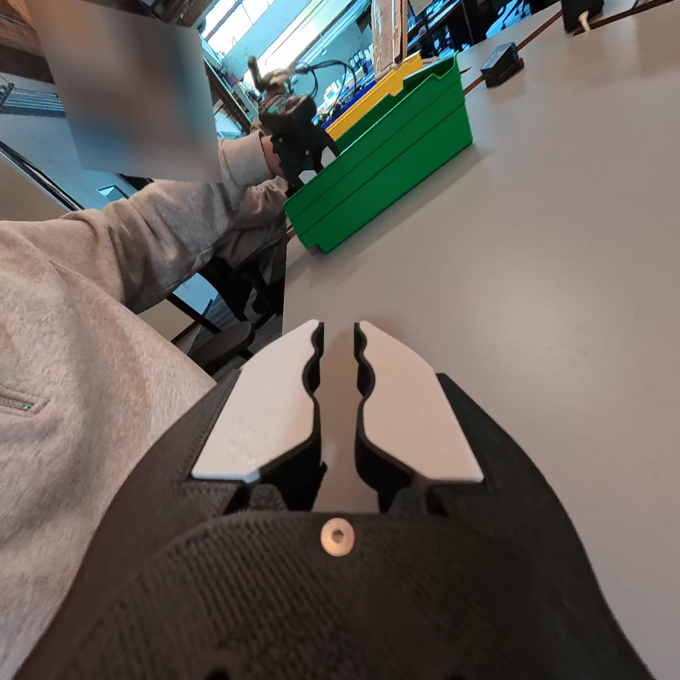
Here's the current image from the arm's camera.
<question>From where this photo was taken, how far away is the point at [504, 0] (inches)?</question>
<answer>around 80.6in</answer>
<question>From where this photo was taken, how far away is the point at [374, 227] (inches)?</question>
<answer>around 16.7in</answer>
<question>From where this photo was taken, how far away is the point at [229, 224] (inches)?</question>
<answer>around 20.7in</answer>
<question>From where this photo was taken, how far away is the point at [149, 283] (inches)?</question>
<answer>around 19.0in</answer>
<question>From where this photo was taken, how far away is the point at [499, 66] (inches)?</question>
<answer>around 19.1in</answer>
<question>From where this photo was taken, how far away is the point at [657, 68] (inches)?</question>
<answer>around 10.2in</answer>
